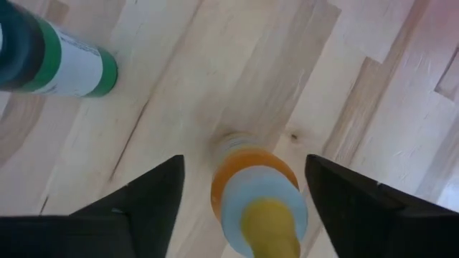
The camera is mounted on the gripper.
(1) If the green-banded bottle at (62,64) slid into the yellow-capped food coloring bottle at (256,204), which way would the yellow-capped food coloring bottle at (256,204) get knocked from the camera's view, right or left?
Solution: right
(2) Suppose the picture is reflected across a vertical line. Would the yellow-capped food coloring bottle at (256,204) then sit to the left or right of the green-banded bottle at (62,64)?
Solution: left
